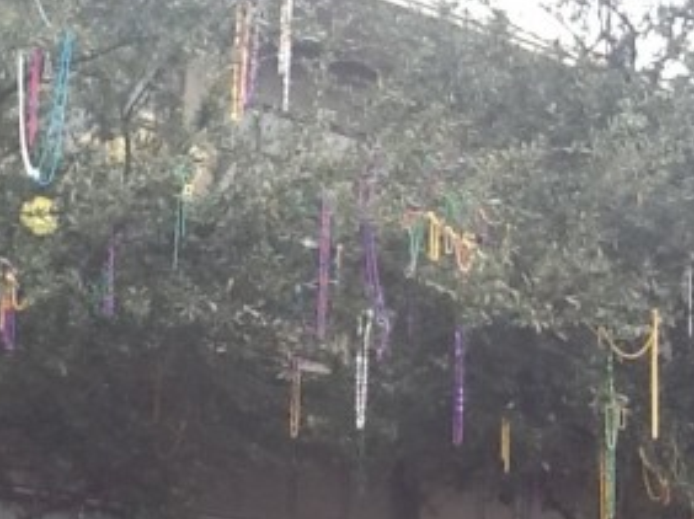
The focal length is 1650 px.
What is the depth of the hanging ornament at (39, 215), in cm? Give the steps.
Opposite edges: (39, 195), (39, 236)
True size ≈ 23.2 cm
Size in pixels = 236 - 195 = 41 px
Distance from the camera = focal length · true size / size in pixels = 1650 · 23.2 / 41 = 933.7 cm
